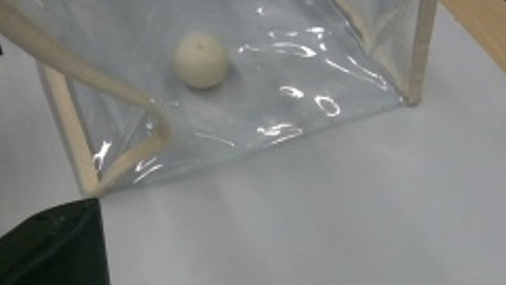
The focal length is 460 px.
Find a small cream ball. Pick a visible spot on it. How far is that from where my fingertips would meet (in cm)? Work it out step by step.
Where the fingertips would meet: at (326, 214), depth ≈ 11.2 cm
Small cream ball: at (201, 60), depth ≈ 32.2 cm
Ahead = object depth − fingertip depth = 32.2 − 11.2 = 21.0 cm
Right of the fingertips ≈ -7.1 cm
Down from the fingertips ≈ -9.6 cm
Total distance = √(ahead² + right² + down²) = √(21.0² + (-7.1)² + (-9.6)²) = 24.2 cm
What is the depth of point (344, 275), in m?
0.274
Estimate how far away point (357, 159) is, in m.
0.320
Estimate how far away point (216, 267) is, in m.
0.268
